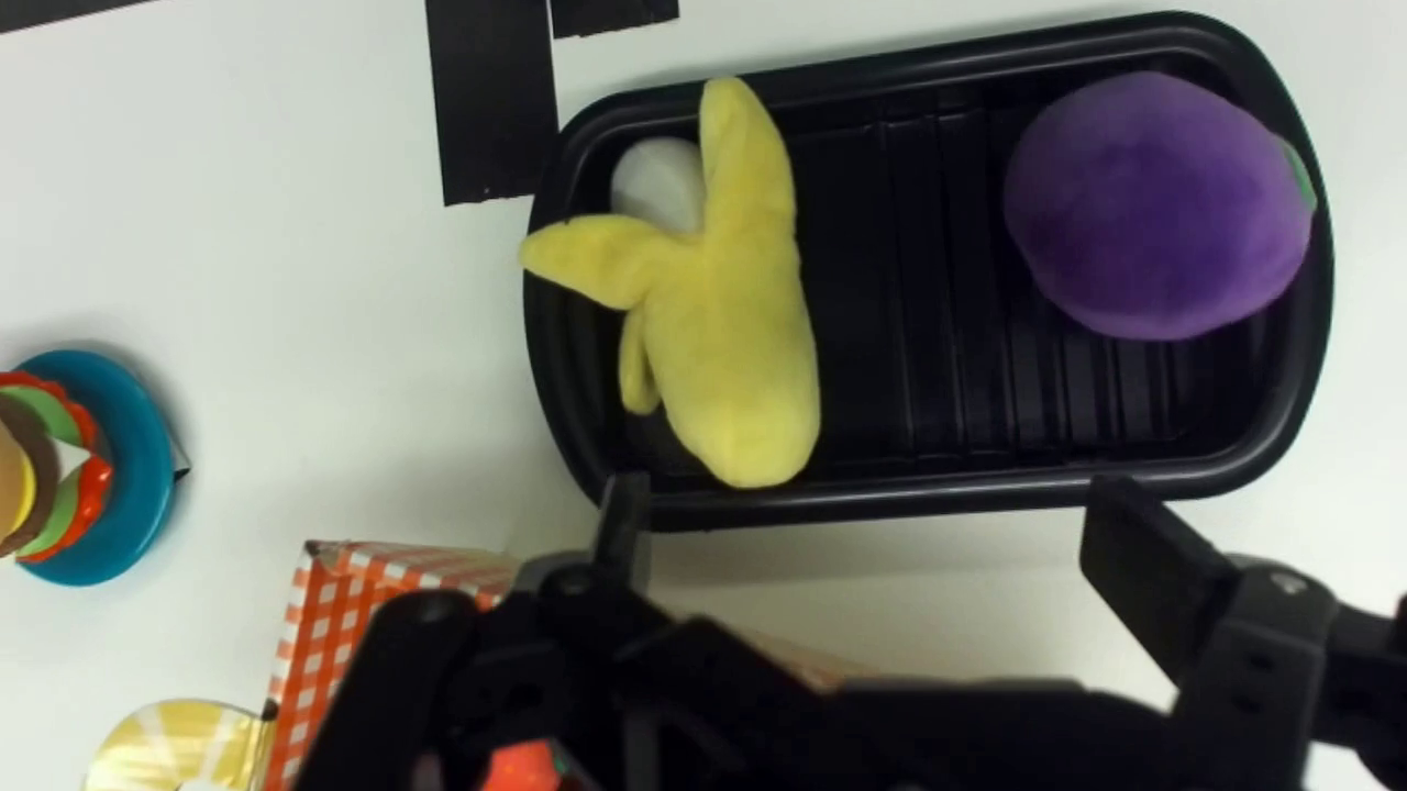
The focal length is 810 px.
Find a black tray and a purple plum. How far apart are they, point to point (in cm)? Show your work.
Black tray: pixel (912, 500), depth ≈ 26.6 cm
Purple plum: pixel (1159, 209), depth ≈ 19.1 cm
Offset in the image plane ≈ 8.8 cm
Depth offset = 26.6 − 19.1 = 7.5 cm
Distance = √(offset in the image plane² + depth offset²) = √(8.8² + 7.5²) = 11.6 cm
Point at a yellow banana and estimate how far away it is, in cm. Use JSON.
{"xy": [737, 352], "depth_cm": 23.5}
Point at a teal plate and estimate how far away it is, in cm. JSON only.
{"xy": [144, 472], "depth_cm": 33.1}
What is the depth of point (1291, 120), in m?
0.24
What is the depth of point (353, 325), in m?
0.33
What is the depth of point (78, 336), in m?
0.35
